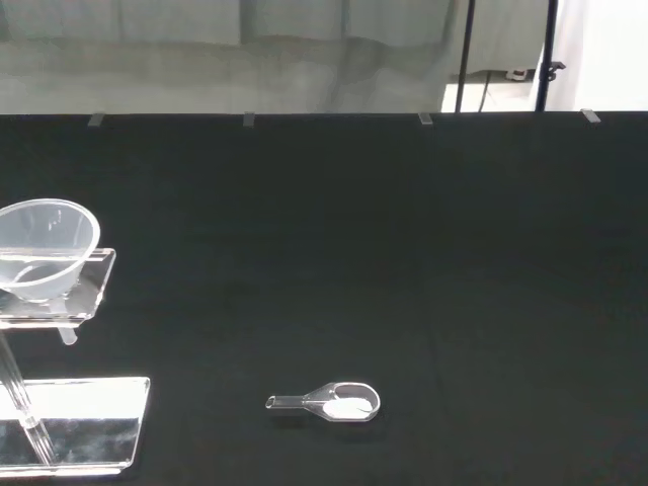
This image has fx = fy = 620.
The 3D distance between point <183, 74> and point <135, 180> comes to 0.50 metres.
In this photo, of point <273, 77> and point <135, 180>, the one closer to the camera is point <135, 180>.
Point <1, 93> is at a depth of 1.31 metres.
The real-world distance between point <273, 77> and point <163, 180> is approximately 0.53 metres.
